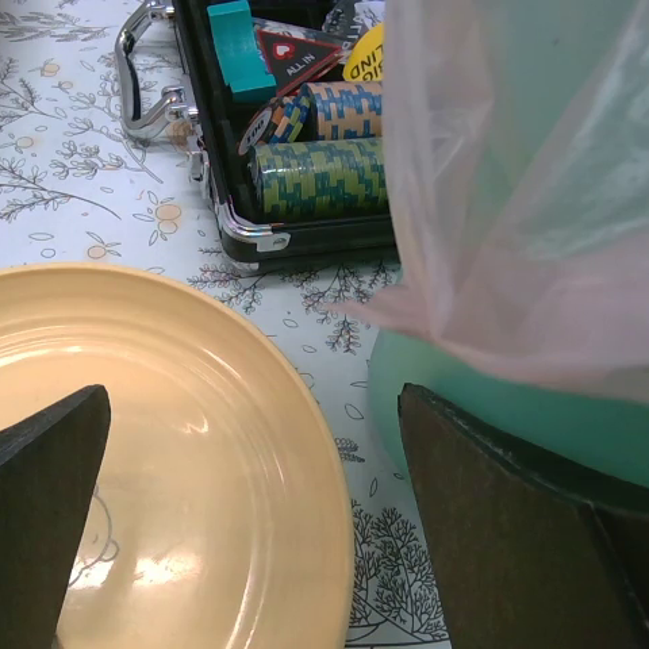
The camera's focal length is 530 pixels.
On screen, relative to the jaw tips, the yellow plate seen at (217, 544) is lower.
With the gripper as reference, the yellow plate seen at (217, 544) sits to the left.
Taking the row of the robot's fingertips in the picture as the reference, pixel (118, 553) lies below it.
